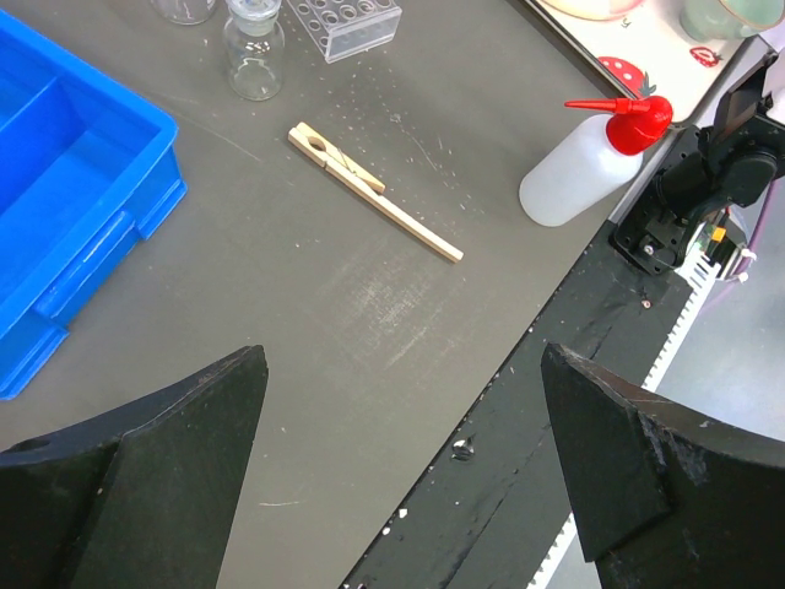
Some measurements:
From the fingertips, how far forward (along the gripper axis) is the white squeeze bottle? Answer in centimetres. A rough figure will do.
23 centimeters
how far ahead of the gripper tips is the blue divided bin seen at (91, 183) along its axis
Answer in centimetres. A rough figure will do.
20 centimeters
Sideways adjustment for the white squeeze bottle? Answer in centimetres. A rough figure will do.
15 centimeters right
